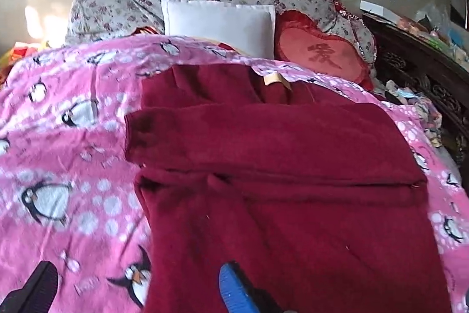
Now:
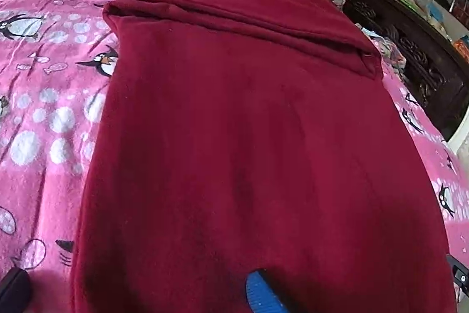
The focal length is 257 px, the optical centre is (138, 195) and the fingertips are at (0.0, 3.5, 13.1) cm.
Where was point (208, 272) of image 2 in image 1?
out of view
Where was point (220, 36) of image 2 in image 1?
[262, 213]
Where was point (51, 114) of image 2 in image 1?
out of view
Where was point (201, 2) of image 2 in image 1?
[241, 165]
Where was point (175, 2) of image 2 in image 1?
[213, 170]
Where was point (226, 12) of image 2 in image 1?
[269, 175]
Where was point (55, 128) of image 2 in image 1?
out of view
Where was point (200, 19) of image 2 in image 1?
[241, 188]
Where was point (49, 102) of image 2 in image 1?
out of view
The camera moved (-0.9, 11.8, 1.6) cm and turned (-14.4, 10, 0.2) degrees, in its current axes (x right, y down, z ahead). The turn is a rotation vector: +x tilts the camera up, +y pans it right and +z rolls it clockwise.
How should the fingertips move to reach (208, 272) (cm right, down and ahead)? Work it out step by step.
In image 1: out of view, so can't triangulate
Depth ~ 10.4 cm
Right of the camera ~ 3.0 cm
Down from the camera ~ 3.3 cm
Offset = (right, down, depth) - fingertips = (3.0, 3.3, 10.4) - (0.0, 3.5, 13.1) = (3.0, -0.2, -2.7) cm
Between the fingers? maybe
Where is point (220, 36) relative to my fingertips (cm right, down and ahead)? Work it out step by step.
In image 1: (262, 213)
Lens distortion: too large to triangulate
Depth ~ 20.2 cm
Right of the camera ~ 7.8 cm
Down from the camera ~ -15.2 cm
Offset = (right, down, depth) - fingertips = (7.8, -15.2, 20.2) - (0.0, 3.5, 13.1) = (7.8, -18.7, 7.1) cm
Between the fingers? no
